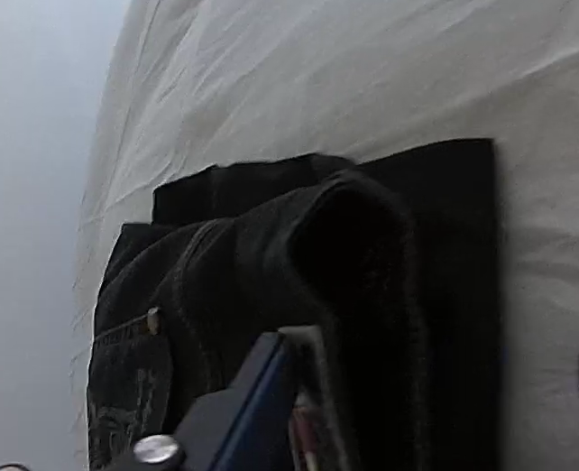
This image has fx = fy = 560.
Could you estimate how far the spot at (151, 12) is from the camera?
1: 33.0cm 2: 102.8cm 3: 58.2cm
3
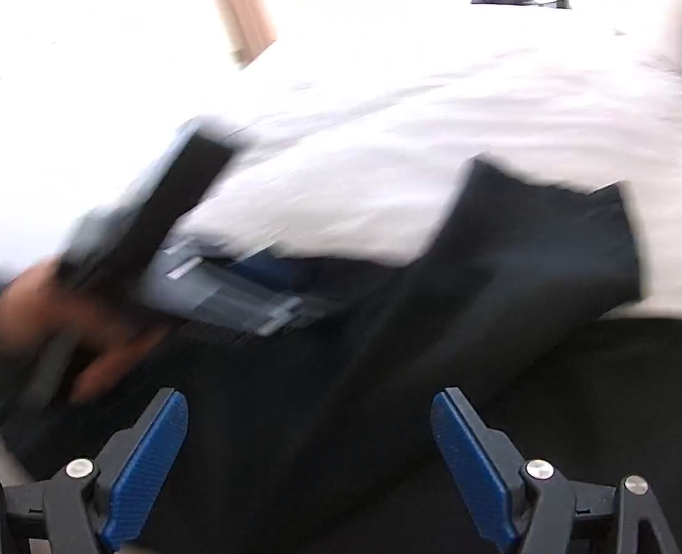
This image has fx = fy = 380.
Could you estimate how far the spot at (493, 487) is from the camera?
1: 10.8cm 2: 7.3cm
2
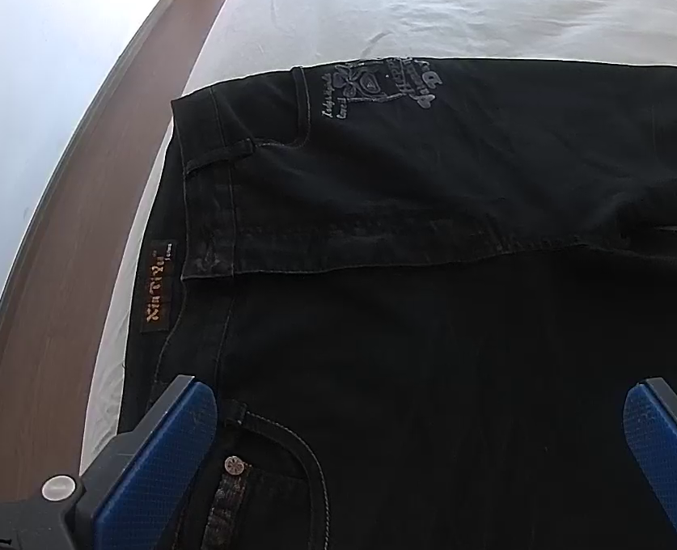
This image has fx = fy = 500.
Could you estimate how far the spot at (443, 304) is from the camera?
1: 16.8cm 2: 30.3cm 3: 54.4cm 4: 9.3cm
2
